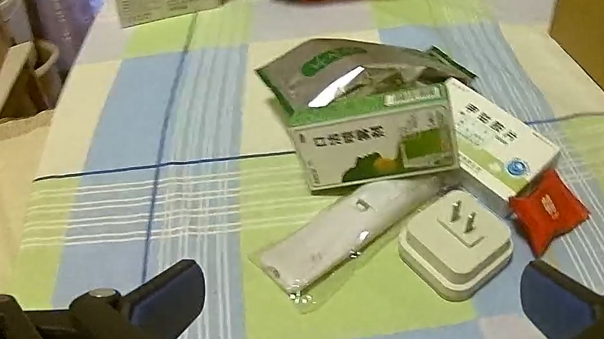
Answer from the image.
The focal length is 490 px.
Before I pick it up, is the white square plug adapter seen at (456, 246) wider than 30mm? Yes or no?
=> Yes
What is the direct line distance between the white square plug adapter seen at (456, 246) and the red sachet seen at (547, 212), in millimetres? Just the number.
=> 79
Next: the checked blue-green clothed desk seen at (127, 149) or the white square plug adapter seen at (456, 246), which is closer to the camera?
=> white square plug adapter
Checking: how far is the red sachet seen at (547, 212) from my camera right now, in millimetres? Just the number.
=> 330
